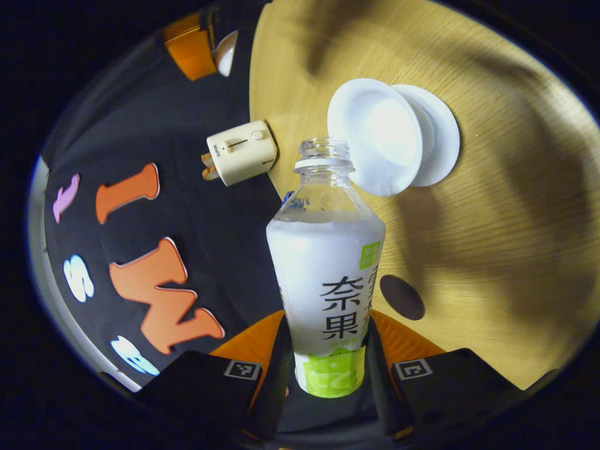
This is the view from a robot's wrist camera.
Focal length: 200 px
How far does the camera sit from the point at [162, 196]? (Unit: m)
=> Approximately 0.536 metres.
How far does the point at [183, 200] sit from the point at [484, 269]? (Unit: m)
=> Estimated: 0.688 metres.
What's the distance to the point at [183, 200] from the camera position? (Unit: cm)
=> Close to 54.6 centimetres.
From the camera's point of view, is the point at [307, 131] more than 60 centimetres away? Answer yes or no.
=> No
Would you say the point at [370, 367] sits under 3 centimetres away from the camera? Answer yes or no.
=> No
